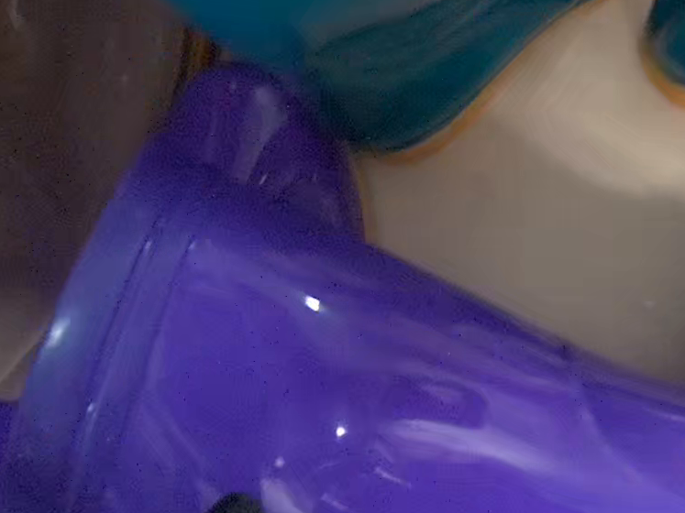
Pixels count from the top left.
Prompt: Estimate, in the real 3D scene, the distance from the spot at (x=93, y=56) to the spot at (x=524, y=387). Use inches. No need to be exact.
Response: Straight line: 8 in.

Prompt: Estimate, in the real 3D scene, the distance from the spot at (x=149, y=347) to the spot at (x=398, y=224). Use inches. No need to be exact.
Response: Straight line: 6 in.

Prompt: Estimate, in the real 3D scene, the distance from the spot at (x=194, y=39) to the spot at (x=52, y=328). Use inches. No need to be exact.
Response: Straight line: 7 in.

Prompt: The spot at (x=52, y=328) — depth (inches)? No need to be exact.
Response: Around 6 in.

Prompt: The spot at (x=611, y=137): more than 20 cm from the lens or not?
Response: yes

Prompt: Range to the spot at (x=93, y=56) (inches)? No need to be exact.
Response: The depth is 11 in.

